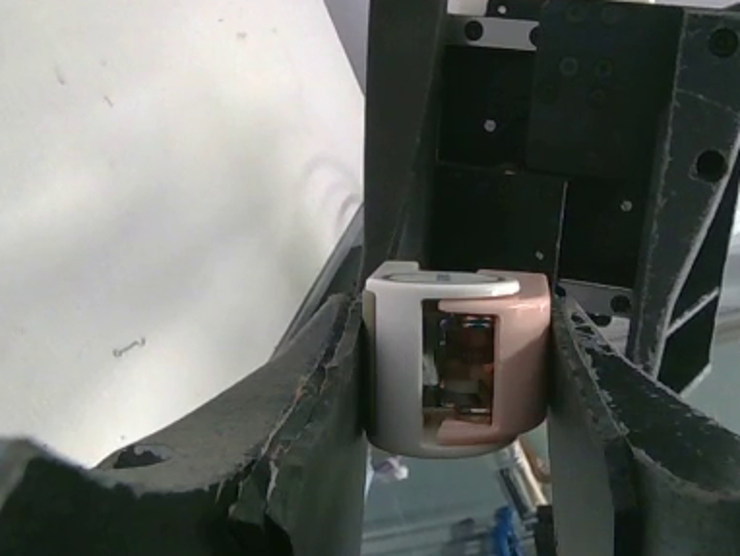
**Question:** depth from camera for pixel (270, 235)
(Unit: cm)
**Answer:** 49.7 cm

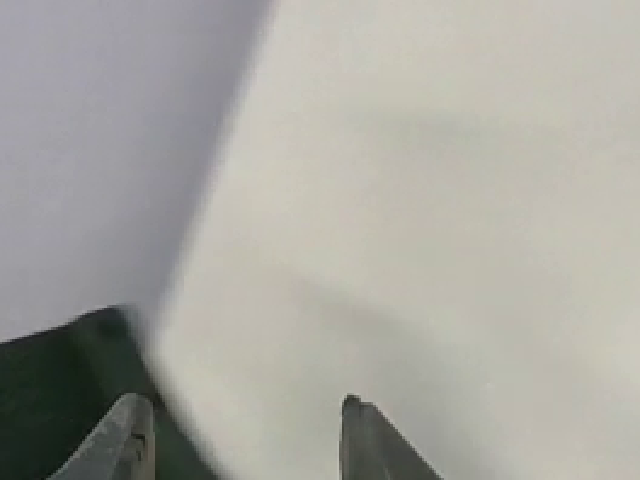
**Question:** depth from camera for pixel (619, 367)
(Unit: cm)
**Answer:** 34.4 cm

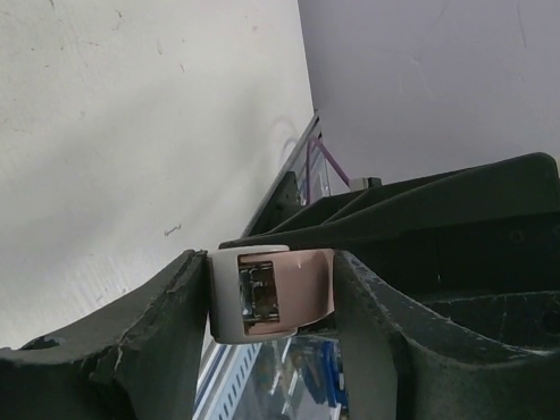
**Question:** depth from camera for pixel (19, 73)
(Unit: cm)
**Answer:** 19.4 cm

